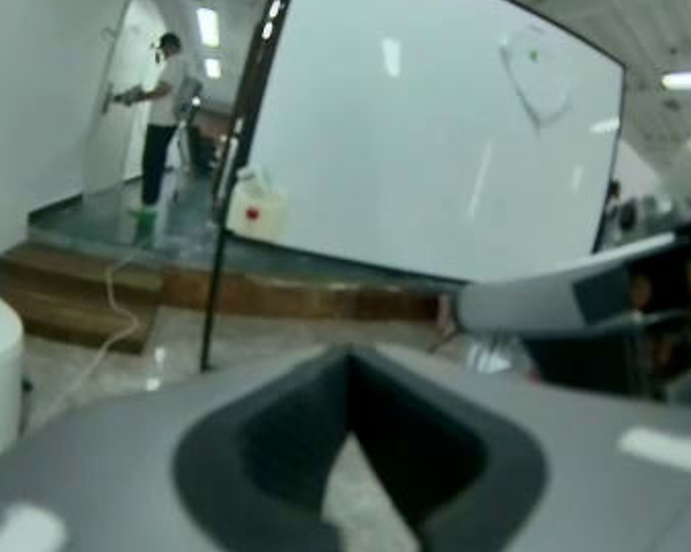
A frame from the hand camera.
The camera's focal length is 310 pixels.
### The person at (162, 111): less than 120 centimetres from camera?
no

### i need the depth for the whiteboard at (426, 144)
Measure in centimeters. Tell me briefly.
75 centimetres, roughly.

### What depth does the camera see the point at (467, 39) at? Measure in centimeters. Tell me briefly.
Estimated at 65 centimetres.

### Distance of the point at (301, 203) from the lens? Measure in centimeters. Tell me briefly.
Roughly 77 centimetres.

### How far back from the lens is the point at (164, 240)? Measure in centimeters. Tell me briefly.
Somewhere near 207 centimetres.

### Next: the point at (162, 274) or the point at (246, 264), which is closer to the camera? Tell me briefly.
Closer: the point at (162, 274)

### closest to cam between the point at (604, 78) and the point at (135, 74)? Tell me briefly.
the point at (604, 78)

